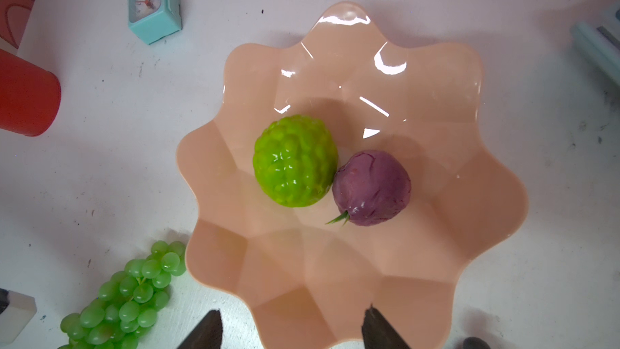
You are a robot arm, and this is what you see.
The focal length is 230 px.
Aligning the claw with the mauve ball located at column 372, row 184 in the gripper's own frame takes 5.7 cm to the right and 1.9 cm up.
Aligning the claw with the lime-green ball located at column 295, row 150 in the gripper's own frame takes 0.4 cm to the right and 3.6 cm up.
Aligning the claw with the bowl located at column 394, row 98 in the gripper's own frame takes 8.8 cm to the right and 6.7 cm up.
Looking down the gripper's axis, the fingertips are behind the lime-green ball located at column 295, row 150 by 10.3 cm.
